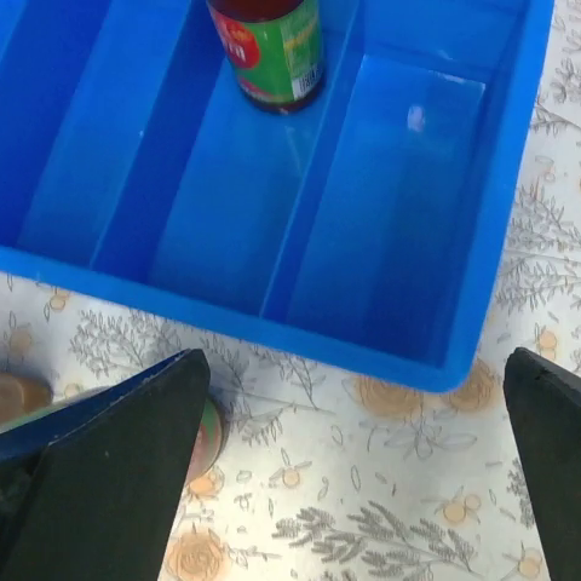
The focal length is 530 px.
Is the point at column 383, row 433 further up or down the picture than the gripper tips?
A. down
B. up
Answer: A
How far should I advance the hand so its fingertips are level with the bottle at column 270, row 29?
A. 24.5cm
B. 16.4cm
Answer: B
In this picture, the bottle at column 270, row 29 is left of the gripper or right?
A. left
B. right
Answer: A
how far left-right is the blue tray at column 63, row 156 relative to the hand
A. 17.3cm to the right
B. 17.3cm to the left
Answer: B
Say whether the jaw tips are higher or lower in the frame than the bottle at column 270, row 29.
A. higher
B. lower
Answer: B
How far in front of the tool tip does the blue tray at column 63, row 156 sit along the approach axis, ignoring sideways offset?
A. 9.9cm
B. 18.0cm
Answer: B
